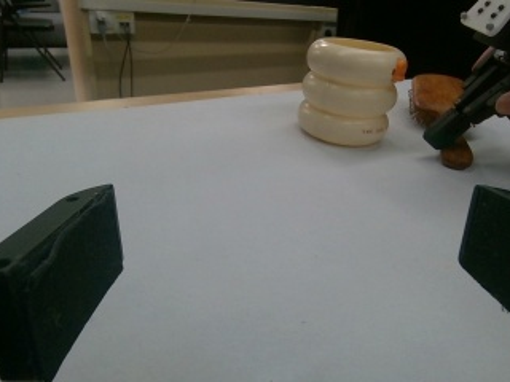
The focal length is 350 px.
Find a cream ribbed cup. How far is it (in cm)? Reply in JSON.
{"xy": [349, 91], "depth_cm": 34.4}
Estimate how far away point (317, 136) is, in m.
0.38
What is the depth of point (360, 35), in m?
1.53
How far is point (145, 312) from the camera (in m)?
0.17
